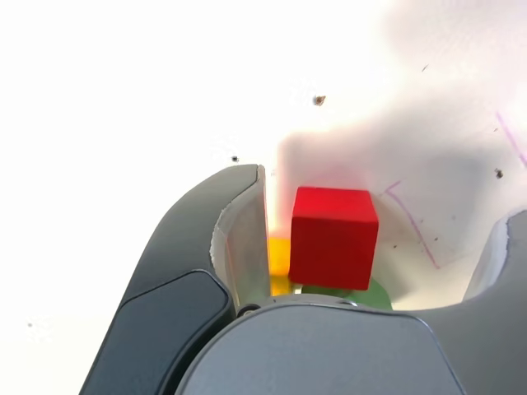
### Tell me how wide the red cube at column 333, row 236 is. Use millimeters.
I'd put it at 40mm.

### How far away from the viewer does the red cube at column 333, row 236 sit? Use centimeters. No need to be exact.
The depth is 15cm.

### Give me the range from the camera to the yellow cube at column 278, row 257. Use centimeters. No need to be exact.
20cm or so.

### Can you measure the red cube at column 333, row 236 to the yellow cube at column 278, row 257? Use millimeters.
roughly 51mm

